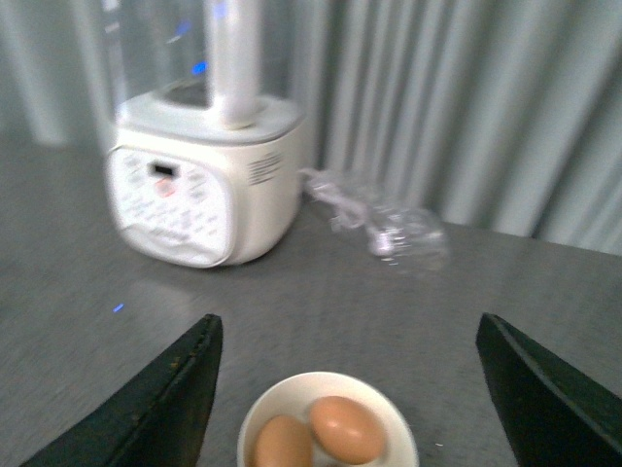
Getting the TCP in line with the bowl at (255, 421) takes 48 mm left and 177 mm down.
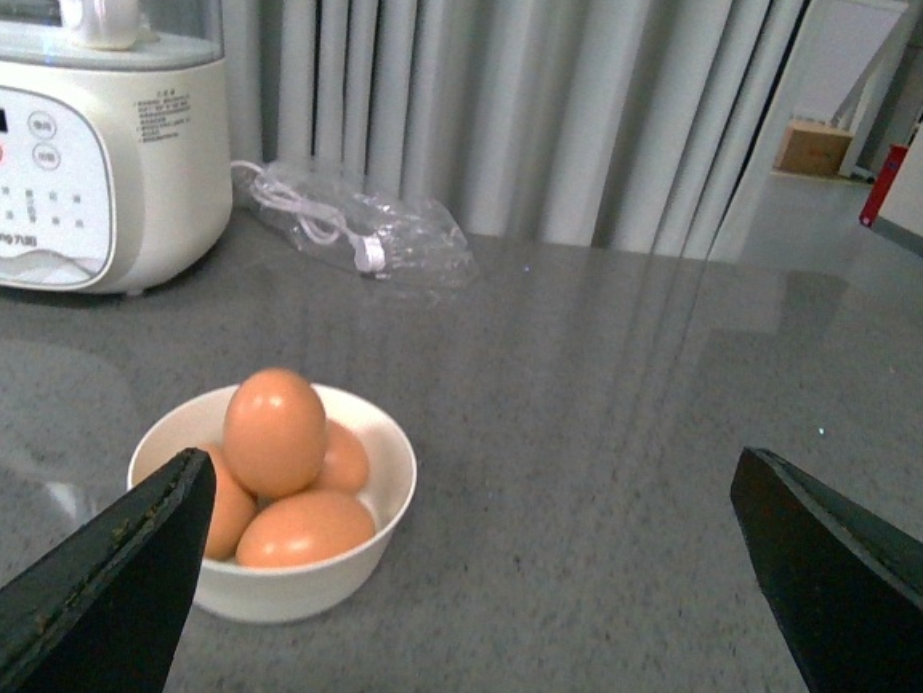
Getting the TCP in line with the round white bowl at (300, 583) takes 48 mm left and 124 mm down.
